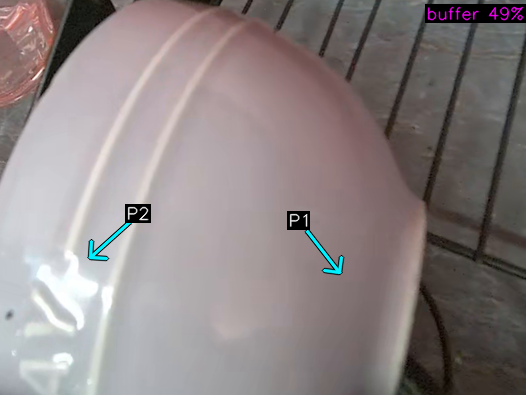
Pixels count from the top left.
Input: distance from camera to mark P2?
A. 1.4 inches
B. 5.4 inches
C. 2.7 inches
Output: C
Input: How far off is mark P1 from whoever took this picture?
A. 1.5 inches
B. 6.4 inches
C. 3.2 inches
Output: C
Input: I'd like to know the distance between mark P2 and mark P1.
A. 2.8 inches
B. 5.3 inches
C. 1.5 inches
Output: C
